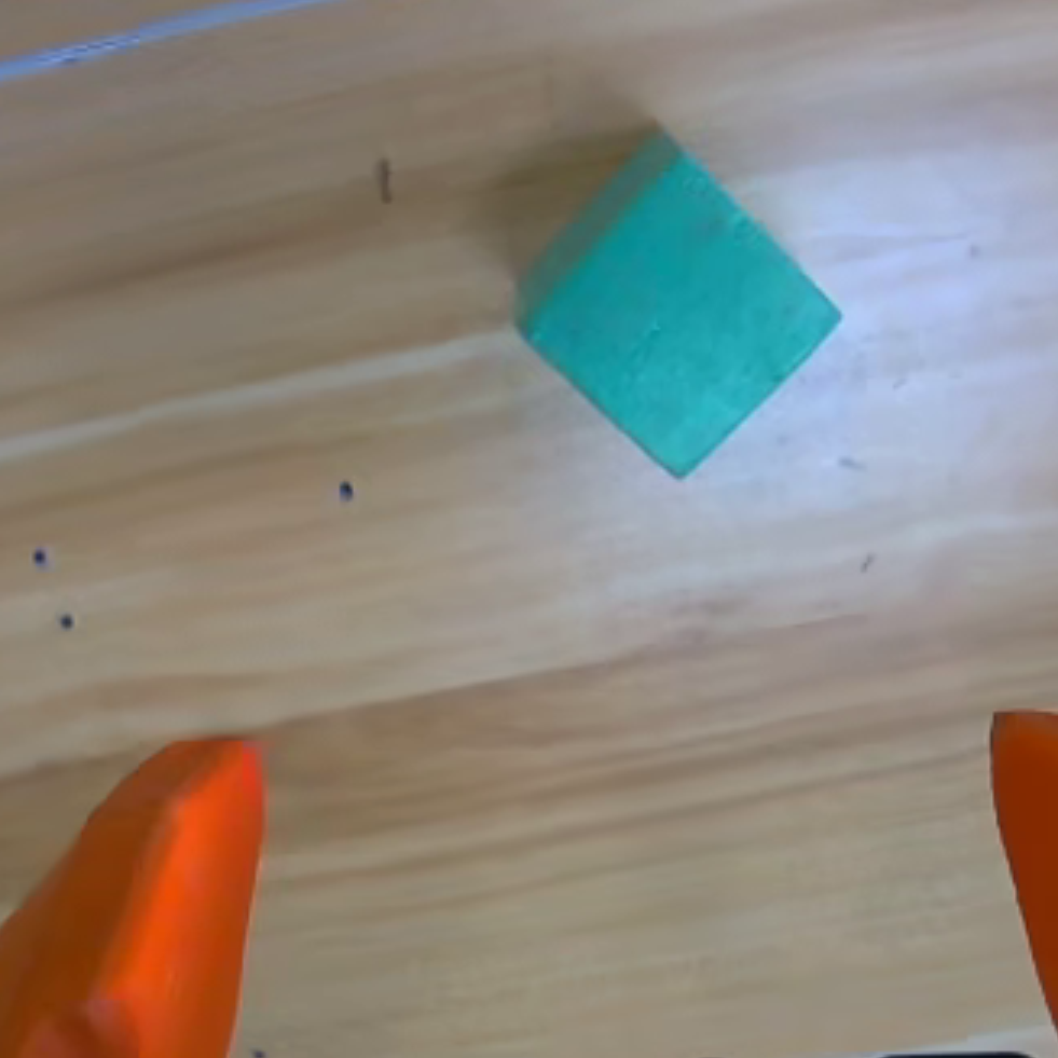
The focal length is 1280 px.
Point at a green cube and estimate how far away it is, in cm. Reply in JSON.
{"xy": [664, 302], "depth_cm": 21.4}
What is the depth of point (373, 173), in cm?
24.1
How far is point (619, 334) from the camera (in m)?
0.217
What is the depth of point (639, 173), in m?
0.220
